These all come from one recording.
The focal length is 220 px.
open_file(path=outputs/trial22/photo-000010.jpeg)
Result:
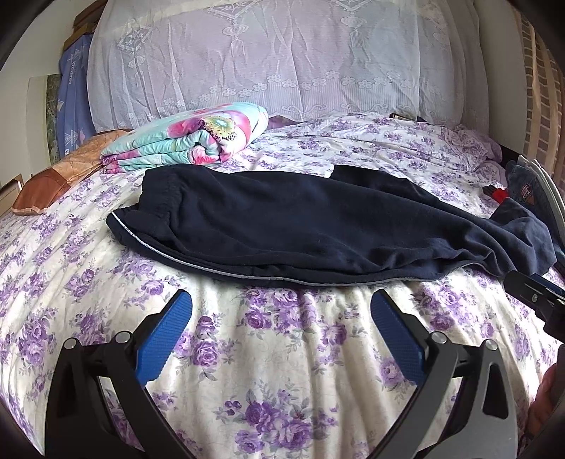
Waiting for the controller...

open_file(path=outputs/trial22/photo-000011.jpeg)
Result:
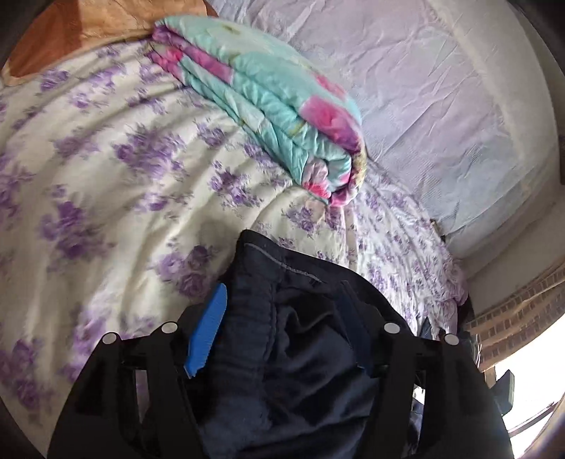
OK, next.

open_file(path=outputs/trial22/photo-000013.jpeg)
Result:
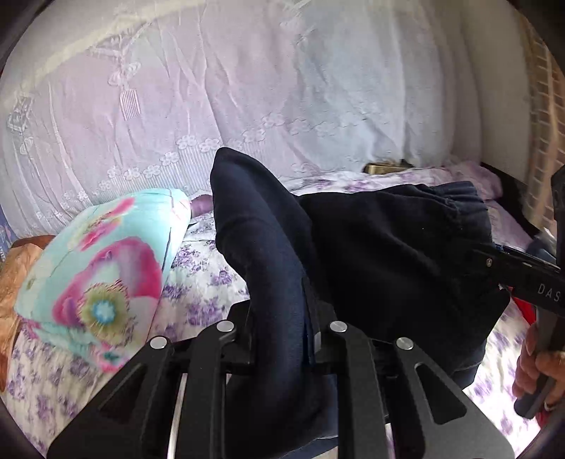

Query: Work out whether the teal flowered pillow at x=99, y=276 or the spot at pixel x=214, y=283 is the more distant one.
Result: The spot at pixel x=214, y=283 is further away.
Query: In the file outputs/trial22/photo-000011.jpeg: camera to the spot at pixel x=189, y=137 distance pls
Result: It's 195 millimetres away.
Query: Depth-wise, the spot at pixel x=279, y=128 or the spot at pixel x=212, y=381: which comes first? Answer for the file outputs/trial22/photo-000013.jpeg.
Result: The spot at pixel x=212, y=381, it seems.
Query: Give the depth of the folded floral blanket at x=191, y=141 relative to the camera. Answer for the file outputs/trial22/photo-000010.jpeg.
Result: Roughly 419 millimetres from the viewpoint.
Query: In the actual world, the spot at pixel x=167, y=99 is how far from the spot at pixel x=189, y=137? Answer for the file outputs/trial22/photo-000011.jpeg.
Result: Looks like 68 millimetres.
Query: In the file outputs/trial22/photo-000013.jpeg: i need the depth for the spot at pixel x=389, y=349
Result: Its depth is about 67 millimetres.
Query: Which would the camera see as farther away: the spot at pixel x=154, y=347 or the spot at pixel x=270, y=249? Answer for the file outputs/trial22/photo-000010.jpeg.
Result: It would be the spot at pixel x=270, y=249.
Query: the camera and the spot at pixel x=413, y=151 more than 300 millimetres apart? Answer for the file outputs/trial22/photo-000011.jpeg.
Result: yes
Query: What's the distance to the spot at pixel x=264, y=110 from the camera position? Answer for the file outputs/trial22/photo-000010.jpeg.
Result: It's roughly 707 millimetres from the lens.
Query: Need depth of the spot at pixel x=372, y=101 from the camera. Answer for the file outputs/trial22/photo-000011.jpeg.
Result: It's about 534 millimetres away.
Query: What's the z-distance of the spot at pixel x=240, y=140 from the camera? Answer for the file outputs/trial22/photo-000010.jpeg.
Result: 478 millimetres or so.
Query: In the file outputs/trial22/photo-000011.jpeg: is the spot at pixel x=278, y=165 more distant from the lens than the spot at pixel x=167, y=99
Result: yes
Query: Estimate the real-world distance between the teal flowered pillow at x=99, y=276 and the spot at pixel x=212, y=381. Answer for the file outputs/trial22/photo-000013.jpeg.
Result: I'd say 304 millimetres.
